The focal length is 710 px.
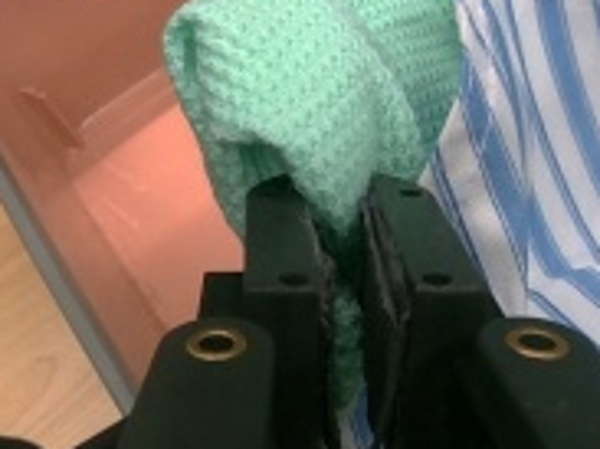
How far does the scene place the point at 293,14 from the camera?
0.105m

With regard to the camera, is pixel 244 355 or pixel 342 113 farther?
pixel 342 113

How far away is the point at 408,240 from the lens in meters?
0.089

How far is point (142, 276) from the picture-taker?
26.8 cm

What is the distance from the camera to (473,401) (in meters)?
0.075

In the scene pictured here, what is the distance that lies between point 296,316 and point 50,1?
0.225m

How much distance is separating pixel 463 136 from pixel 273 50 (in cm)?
3.4

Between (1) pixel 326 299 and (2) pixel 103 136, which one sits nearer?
(1) pixel 326 299

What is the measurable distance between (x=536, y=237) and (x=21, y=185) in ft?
0.480

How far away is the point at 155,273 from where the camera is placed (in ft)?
0.881

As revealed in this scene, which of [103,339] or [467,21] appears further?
[103,339]

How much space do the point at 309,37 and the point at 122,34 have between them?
0.208 m

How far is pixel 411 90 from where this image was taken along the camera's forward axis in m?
0.122

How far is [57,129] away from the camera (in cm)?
29.2

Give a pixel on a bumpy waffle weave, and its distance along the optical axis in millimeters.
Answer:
(309,63), 102 millimeters

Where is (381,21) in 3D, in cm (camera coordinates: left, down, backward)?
(-1.4, -3.4, -12.0)

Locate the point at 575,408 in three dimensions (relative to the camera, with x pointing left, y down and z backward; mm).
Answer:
(-24, 16, -63)

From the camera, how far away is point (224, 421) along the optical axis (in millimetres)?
62
